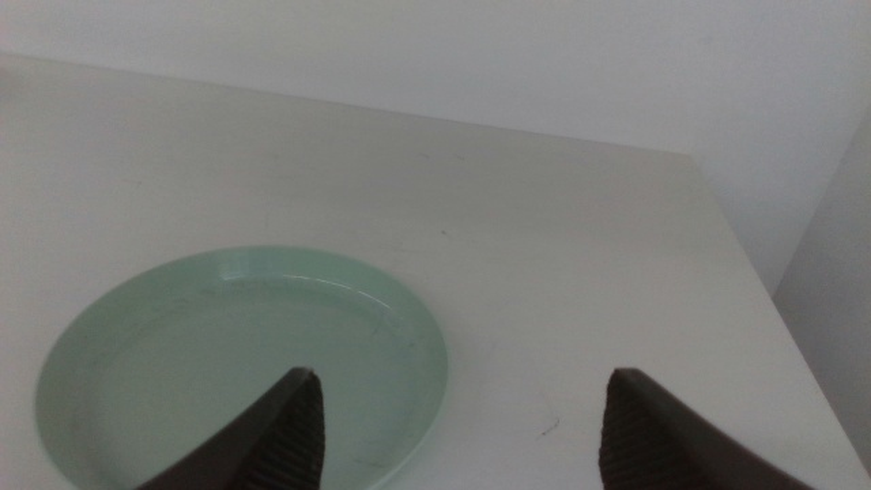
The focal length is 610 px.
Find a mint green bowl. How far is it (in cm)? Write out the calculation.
Position in the image: (240, 368)
Opposite edges: (42, 368), (447, 368)
Size in pixels = 447 - 42 = 405 px
Actual size: about 19.1 cm
Depth = focal length * actual size / size in pixels = 610 * 19.1 / 405 = 28.8 cm
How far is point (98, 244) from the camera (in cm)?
39.0
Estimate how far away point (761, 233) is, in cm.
67.4
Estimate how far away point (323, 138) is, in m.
0.562
